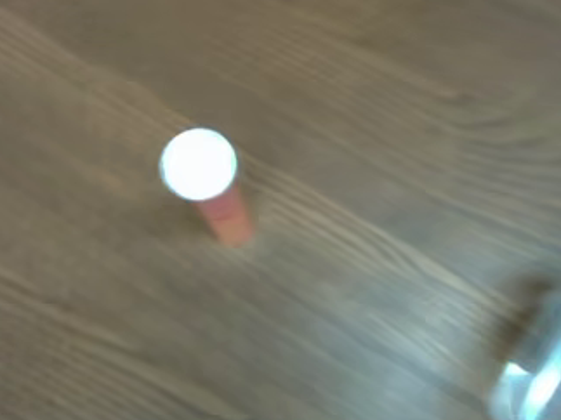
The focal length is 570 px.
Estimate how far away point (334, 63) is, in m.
0.42
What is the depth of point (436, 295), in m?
0.40
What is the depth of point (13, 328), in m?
0.39
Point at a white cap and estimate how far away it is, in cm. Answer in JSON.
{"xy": [200, 155], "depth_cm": 27.1}
